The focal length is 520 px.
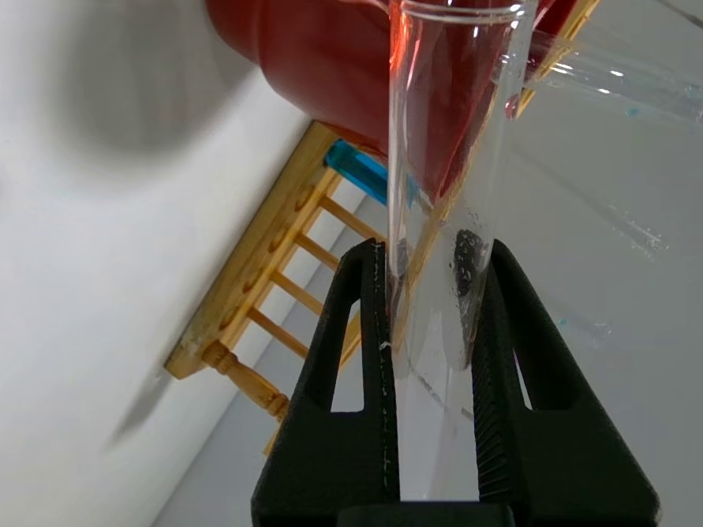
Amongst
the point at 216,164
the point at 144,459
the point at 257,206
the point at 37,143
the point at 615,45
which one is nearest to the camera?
the point at 37,143

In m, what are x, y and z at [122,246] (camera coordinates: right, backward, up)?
(-0.087, -0.201, 0.006)

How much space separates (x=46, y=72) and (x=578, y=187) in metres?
0.430

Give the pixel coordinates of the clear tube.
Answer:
(454,142)

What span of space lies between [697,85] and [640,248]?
148 mm

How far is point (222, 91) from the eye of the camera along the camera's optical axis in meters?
0.195

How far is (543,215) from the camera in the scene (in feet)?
1.517

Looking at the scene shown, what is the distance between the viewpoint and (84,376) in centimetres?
23.8

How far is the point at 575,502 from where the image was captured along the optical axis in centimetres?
9.7

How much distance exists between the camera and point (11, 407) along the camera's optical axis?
20.2cm

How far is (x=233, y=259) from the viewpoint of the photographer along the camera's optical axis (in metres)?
0.297

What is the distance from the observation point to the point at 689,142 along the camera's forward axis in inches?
16.97

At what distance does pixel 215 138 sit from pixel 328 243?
27.8 centimetres

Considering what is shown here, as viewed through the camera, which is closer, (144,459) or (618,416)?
(144,459)

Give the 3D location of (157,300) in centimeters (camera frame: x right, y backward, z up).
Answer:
(-9.3, -25.3, -1.8)

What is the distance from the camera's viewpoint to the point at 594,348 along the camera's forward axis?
1.497 ft

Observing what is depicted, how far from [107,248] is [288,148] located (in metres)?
0.115
